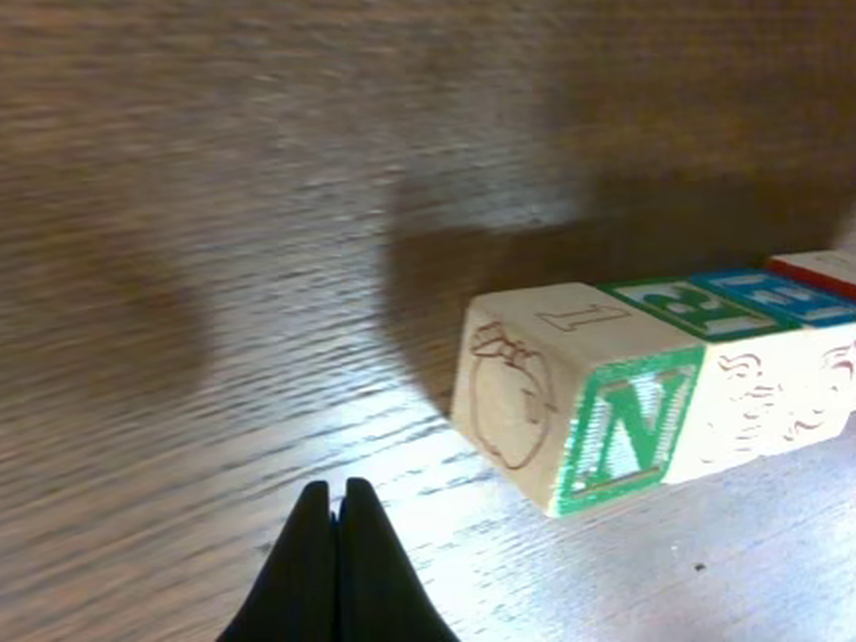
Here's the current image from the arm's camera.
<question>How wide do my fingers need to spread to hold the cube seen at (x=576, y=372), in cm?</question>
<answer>4.1 centimetres.</answer>
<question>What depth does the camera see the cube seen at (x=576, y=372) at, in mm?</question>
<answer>102 millimetres.</answer>
